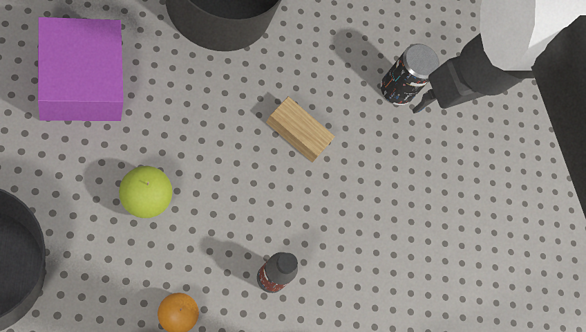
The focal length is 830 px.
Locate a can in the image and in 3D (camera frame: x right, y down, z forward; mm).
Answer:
(409, 74), at (197, -155, 1398)

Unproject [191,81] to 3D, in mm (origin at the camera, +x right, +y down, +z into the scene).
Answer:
(-175, -145, 1420)

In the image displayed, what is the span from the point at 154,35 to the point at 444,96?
0.647 meters

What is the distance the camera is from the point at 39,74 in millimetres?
1274

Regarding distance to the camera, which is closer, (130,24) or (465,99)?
(465,99)

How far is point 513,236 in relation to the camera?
4.832 feet

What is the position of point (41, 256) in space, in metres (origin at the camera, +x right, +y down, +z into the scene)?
(-0.382, 0.138, 1.258)

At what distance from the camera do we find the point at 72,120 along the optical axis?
4.401 feet

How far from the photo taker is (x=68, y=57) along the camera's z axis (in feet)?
4.247

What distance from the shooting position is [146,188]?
125.9 cm

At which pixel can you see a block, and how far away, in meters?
(300, 128), 1.402 meters

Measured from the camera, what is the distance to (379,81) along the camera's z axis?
151.1 centimetres

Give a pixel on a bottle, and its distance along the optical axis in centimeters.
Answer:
[277, 272], 124.6 centimeters

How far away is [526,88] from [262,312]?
2.235ft

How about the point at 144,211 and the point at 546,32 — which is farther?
the point at 144,211

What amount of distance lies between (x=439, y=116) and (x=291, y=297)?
0.444 m

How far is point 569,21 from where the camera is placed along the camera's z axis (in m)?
0.755

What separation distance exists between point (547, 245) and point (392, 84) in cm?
40.3

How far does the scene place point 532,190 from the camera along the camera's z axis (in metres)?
1.514

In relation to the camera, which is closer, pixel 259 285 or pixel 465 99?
pixel 465 99

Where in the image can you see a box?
(79,69)
